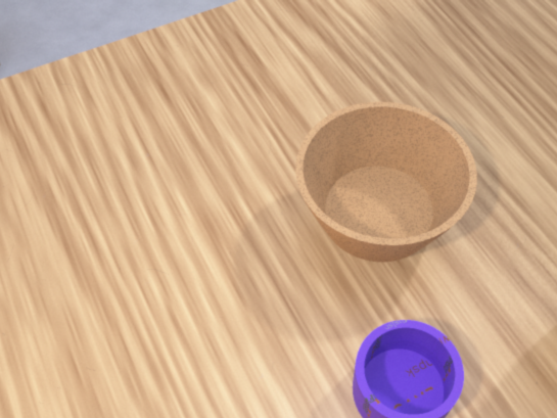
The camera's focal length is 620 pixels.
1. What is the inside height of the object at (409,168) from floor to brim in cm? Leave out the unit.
3.9
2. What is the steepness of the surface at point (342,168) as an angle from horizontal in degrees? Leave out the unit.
69
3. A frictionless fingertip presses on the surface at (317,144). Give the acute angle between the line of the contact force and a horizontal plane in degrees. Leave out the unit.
17
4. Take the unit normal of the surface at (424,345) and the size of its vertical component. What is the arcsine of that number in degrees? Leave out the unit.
1
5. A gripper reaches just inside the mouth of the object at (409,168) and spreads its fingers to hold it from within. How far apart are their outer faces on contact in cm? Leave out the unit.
9.1
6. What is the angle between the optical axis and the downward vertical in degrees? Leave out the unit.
35
